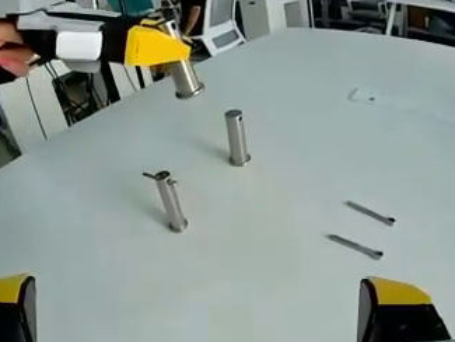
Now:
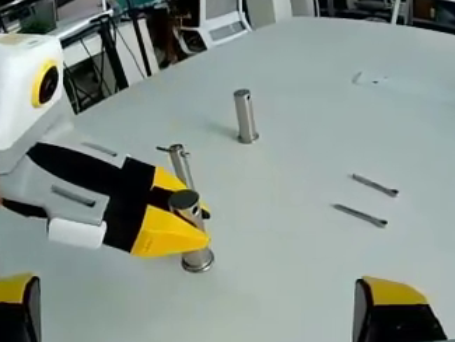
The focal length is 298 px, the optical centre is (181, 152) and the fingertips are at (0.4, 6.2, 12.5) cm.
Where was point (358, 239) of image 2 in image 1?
[352, 272]
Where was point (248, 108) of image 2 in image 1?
[240, 129]
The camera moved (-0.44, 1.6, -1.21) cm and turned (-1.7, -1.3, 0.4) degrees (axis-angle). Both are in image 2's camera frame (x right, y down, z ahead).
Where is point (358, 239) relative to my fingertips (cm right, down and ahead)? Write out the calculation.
Same point in image 1: (352, 272)
Lens distortion: too large to triangulate
Estimated depth ≈ 20.0 cm
Right of the camera ≈ 14.0 cm
Down from the camera ≈ 7.0 cm
From the fingertips = (right, down, depth) - fingertips = (14.0, 7.0, 20.0) - (0.4, 6.2, 12.5) = (13.6, 0.8, 7.5) cm
Is that point where the fingertips would close? no
